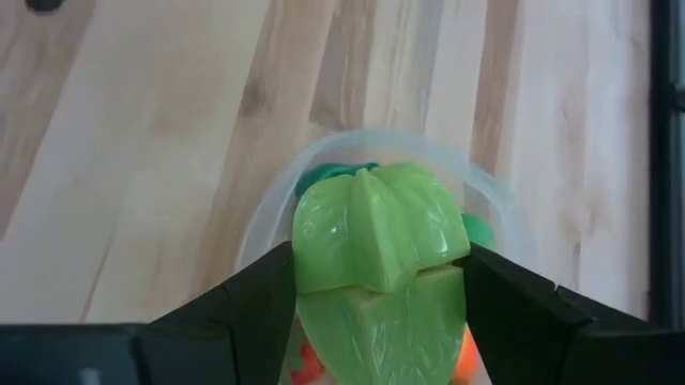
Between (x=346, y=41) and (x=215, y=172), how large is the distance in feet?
0.429

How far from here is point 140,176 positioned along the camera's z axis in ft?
0.624

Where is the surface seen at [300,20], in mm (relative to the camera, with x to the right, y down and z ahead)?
(-30, -119, 237)

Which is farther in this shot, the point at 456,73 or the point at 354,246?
the point at 456,73

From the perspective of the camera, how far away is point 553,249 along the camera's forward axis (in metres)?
0.296

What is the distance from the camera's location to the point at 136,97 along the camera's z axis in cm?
19.4

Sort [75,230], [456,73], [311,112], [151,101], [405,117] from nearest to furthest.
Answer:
[75,230] → [151,101] → [311,112] → [405,117] → [456,73]

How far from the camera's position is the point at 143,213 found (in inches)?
7.43

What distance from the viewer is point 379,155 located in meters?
0.201

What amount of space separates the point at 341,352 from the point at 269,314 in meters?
0.030

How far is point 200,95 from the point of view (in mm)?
207

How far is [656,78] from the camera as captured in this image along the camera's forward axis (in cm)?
37.5

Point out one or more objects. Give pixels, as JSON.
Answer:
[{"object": "open tupperware", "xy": [269, 193]}]

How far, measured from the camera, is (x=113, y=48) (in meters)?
0.193

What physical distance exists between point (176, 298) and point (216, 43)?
0.503 feet

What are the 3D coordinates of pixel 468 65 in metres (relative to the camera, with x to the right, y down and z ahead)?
(0.102, -0.107, 0.287)

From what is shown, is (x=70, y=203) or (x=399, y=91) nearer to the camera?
(x=70, y=203)

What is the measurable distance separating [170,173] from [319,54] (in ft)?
0.410
